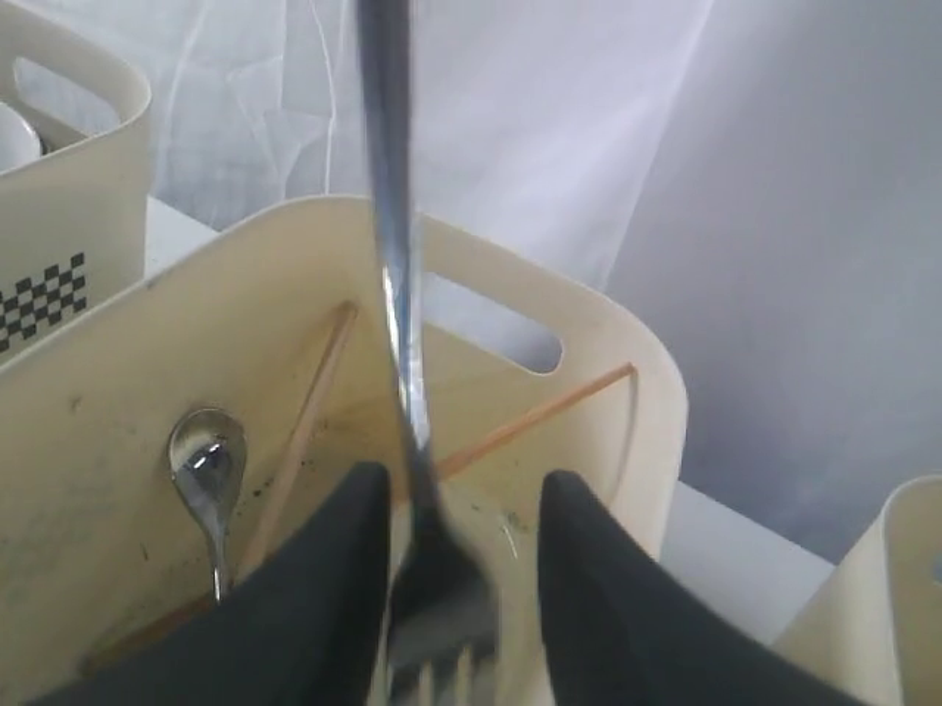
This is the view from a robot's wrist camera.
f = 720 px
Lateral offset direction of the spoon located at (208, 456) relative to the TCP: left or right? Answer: left
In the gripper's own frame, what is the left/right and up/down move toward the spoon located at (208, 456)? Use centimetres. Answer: left by 10.7 cm and down by 8.7 cm
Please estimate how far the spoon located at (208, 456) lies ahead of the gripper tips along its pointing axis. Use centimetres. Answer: 16.8 cm
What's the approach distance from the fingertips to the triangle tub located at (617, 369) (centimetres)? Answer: 16.7 cm
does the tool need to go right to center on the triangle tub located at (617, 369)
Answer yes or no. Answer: yes
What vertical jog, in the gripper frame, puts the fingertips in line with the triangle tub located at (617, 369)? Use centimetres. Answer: down by 4.8 cm
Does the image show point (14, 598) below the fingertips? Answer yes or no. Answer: yes
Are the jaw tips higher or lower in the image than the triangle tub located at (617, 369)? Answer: lower
